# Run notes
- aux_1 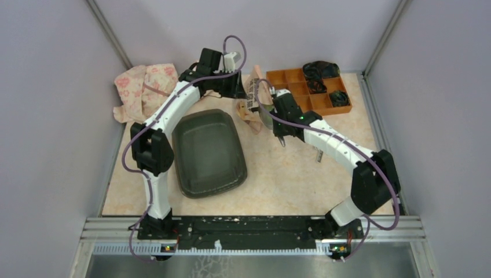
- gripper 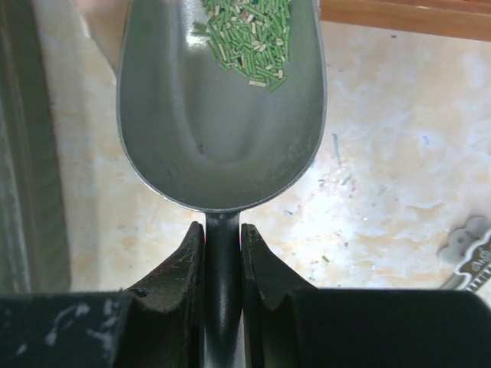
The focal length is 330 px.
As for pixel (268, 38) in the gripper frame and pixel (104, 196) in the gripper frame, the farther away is pixel (104, 196) in the gripper frame.
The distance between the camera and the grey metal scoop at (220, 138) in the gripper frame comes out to 14.7 cm.
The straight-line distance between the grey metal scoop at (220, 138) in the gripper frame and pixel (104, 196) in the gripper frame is 17.1 cm.
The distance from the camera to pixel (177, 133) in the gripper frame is 14.4 cm.
